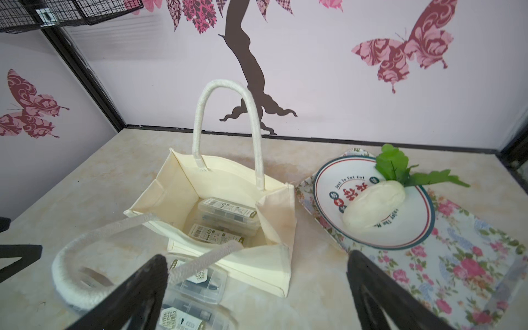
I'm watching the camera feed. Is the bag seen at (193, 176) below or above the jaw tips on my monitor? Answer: The bag seen at (193, 176) appears above the jaw tips in the photo.
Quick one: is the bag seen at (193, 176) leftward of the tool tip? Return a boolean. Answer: True
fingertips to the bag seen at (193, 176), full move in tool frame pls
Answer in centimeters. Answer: In the end effector's own frame, reaching the bag seen at (193, 176) takes a move of 12.5 cm to the left, 9.8 cm down and 23.8 cm forward.
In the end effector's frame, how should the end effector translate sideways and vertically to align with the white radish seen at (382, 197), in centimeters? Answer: It's 21.2 cm to the right and 10.8 cm down.
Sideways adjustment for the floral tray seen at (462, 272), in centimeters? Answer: Roughly 30.3 cm to the right.
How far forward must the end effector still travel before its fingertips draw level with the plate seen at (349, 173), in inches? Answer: 11.5 in more.
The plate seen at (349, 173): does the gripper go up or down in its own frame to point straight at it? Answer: In the tool frame, the vertical direction toward the plate seen at (349, 173) is down.
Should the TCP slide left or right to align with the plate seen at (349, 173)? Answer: Right, judging by the image.
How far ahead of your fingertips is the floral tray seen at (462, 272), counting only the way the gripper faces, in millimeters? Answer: 115 mm.
